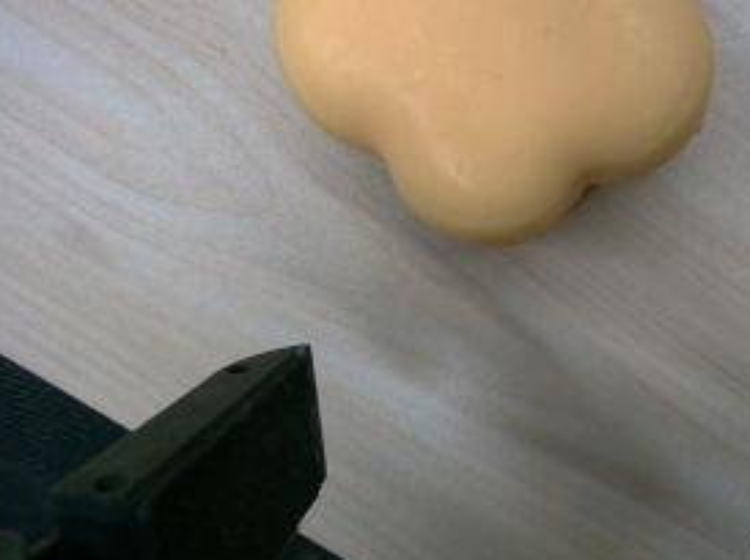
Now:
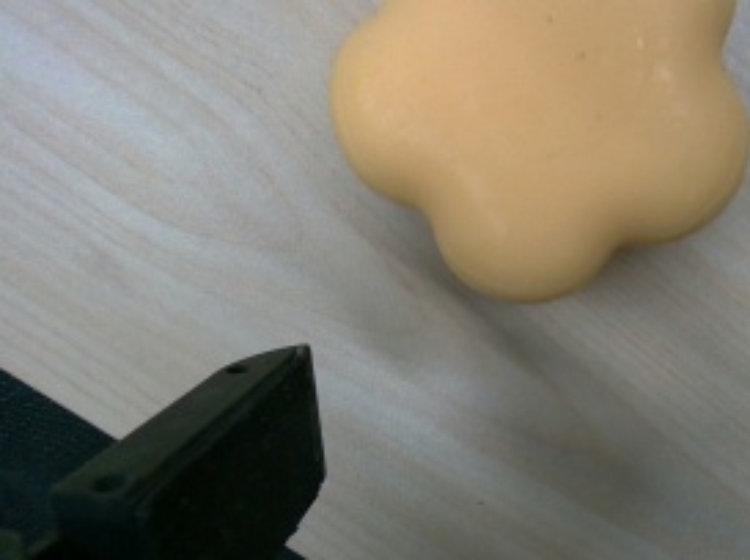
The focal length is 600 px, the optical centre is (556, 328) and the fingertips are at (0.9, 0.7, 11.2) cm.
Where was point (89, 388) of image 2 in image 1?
[74, 363]
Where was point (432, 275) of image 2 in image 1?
[404, 231]
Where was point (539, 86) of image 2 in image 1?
[482, 4]
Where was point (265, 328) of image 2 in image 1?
[244, 295]
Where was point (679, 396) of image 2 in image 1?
[670, 349]
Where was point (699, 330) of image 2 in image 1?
[685, 277]
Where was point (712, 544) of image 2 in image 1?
[712, 505]
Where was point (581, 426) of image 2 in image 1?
[566, 384]
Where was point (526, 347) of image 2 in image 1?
[504, 302]
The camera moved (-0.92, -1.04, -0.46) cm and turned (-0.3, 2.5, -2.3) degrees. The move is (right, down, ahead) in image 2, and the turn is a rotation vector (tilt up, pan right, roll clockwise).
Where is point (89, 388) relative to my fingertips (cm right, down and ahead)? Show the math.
In image 1: (74, 363)
Lens distortion: small
With the camera's turn undone = (74, 363) rotated by (0.3, -2.5, 2.3) degrees = (28, 340)
Shift in x = 28 - 89 = -61 px
Pixels from centre = 28 - 556 = -528 px
Depth = (focal length * move right - pixels from centre * move ahead) / shift = (600 * (-0.92) - (-528) * (-0.46)) / (-61) = (-552 - 242.88) / (-61) = -794.88 / (-61) = 13.0 cm
Right of the camera ~ -10.3 cm
Down from the camera ~ 1.3 cm
From the fingertips = (right, down, depth) - fingertips = (-10.3, 1.3, 13.0) - (0.9, 0.7, 11.2) = (-11.2, 0.6, 1.8) cm
Between the fingers? no
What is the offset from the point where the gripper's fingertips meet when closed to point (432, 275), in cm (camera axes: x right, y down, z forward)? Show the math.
In image 1: (404, 231)
Lens distortion: small
With the camera's turn undone = (404, 231) rotated by (0.3, -2.5, 2.3) degrees = (380, 220)
Shift in y = 220 - 275 = -55 px
Pixels from centre = 220 - 328 = -108 px
Depth = (focal length * move down - pixels from centre * move ahead) / shift = (600 * (-1.04) - (-108) * (-0.46)) / (-55) = (-624 - 49.68) / (-55) = -673.68 / (-55) = 12.2 cm
Right of the camera = (x - centre x) * depth / focal length = (432 - 556) * 12.2 / 600 = -2.5 cm
Down from the camera = (y - centre y) * depth / focal length = (275 - 328) * 12.2 / 600 = -1.1 cm
From the fingertips = (right, down, depth) - fingertips = (-2.5, -1.1, 12.2) - (0.9, 0.7, 11.2) = (-3.4, -1.8, 1.0) cm
Between the fingers? no
